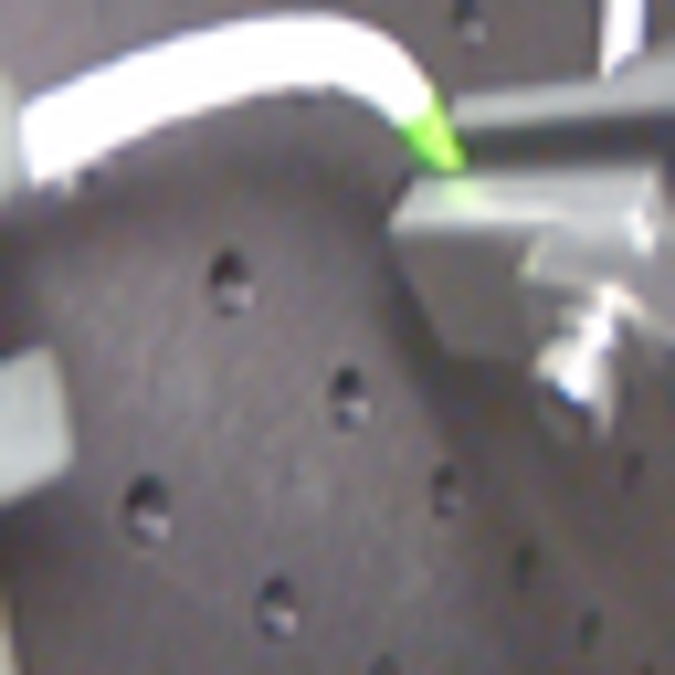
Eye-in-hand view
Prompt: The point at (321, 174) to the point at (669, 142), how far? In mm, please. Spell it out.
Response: fifty-two millimetres

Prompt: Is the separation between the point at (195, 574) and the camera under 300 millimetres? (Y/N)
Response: Y

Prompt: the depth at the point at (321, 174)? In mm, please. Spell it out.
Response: one hundred fifty-two millimetres

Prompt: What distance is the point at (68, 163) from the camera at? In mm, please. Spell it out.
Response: one hundred six millimetres

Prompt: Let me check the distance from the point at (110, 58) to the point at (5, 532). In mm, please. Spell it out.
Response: forty-four millimetres

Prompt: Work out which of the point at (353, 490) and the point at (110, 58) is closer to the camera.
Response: the point at (110, 58)

